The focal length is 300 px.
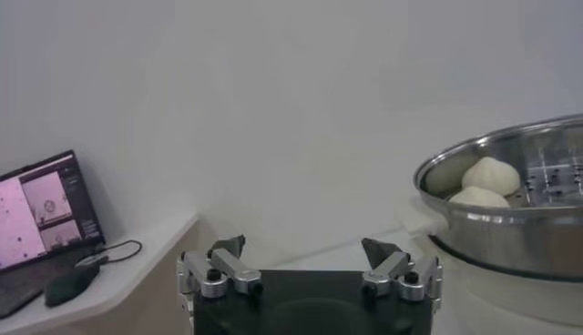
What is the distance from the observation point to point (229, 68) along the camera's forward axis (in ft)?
2.281

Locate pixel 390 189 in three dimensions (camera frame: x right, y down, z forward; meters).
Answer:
(0.233, 0.050, 0.715)

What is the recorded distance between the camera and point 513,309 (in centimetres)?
32.3

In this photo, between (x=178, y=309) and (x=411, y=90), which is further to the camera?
(x=178, y=309)

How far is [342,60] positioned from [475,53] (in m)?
0.279

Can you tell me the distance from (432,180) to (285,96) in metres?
0.376

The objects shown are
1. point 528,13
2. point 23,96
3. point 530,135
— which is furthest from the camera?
point 23,96

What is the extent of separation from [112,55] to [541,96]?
971 mm

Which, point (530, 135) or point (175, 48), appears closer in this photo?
point (530, 135)

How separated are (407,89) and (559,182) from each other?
1.081 feet

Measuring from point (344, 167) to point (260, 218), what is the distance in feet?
0.826

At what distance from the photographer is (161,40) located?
0.698 m

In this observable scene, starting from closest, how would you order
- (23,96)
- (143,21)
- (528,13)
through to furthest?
(528,13) < (143,21) < (23,96)

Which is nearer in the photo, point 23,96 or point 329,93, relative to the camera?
point 329,93

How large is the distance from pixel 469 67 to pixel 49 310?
2.972ft

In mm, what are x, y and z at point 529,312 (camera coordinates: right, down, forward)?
(247, 150, 309)

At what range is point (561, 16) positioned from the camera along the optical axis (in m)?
0.581

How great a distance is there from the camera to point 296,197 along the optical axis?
746 mm

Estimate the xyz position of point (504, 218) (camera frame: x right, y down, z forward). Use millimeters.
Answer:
(201, 47, 282)

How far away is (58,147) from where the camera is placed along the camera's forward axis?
782 mm

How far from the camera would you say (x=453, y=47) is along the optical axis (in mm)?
628

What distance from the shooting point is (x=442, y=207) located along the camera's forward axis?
34.4 centimetres

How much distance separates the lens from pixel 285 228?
0.766m
